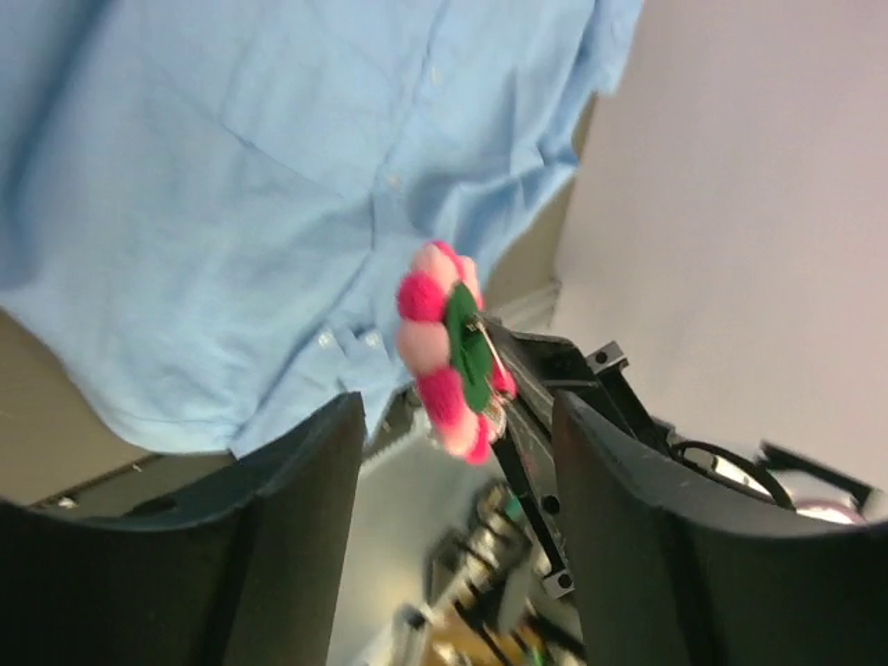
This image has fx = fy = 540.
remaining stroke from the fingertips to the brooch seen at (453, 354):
1.6 cm.
